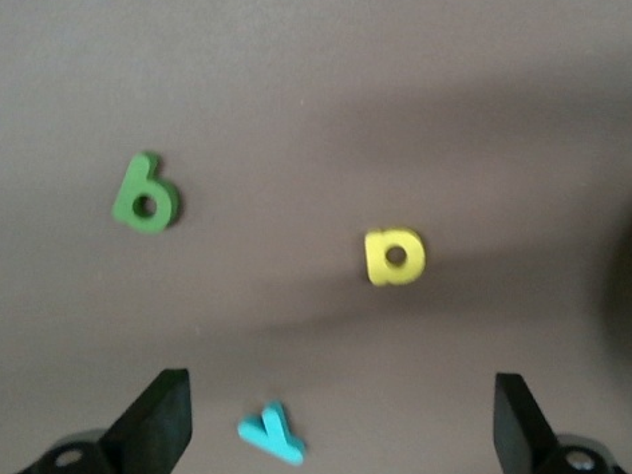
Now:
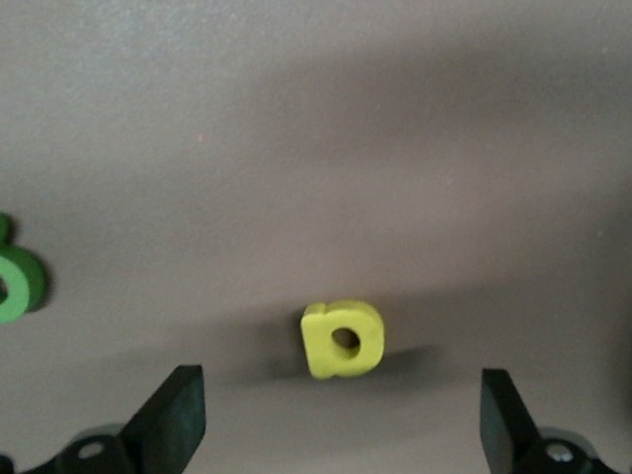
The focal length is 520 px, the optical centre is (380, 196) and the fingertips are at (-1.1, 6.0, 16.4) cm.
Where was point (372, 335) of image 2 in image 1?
[416, 252]
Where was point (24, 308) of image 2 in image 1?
[165, 225]
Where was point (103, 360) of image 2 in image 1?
[215, 269]
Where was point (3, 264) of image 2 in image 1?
[156, 189]
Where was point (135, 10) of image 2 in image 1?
[265, 11]
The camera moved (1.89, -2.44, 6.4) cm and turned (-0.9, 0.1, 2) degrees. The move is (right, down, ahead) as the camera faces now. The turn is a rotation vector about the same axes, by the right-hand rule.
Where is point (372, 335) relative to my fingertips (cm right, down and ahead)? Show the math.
In image 1: (416, 252)
Lens distortion: small
With the camera's turn undone = (416, 252) rotated by (0.9, -0.1, -2) degrees = (417, 242)
Disparity in y = 242 − 335 = -93 px
Pixels from centre = 242 − 196 = 46 px
Depth = (focal length × move down − pixels from centre × move ahead) ÷ disparity = (520 × (-2.44) − 46 × 6.4) ÷ (-93) = (-1268.8 − 294.4) ÷ (-93) = -1563.2 ÷ (-93) = 16.8 cm
Right of the camera = (x − centre x) × depth ÷ focal length = (372 − 380) × 16.8 ÷ 520 = -0.3 cm
Down from the camera = (y − centre y) × depth ÷ focal length = (335 − 196) × 16.8 ÷ 520 = 4.5 cm
From the fingertips = (right, down, depth) − fingertips = (-0.3, 4.5, 16.8) − (-1.1, 6.0, 16.4) = (0.8, -1.5, 0.4) cm
Between the fingers? maybe
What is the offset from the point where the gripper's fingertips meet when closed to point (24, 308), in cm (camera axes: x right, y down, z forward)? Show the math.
In image 1: (165, 225)
Lens distortion: small
With the camera's turn undone = (165, 225) rotated by (0.9, -0.1, -2) degrees = (165, 224)
Disparity in x = 165 − 24 = 141 px
Pixels from centre = 165 − 380 = -215 px
Depth = (focal length × move right − pixels from centre × move ahead) ÷ disparity = (520 × 1.89 − (-215) × 6.4) ÷ 141 = (982.8 − (-1376)) ÷ 141 = 2358.8 ÷ 141 = 16.7 cm
Right of the camera ≈ -11.6 cm
Down from the camera ≈ 3.7 cm
From the fingertips = (right, down, depth) − fingertips = (-11.6, 3.7, 16.7) − (-1.1, 6.0, 16.4) = (-10.5, -2.3, 0.3) cm
Between the fingers? no
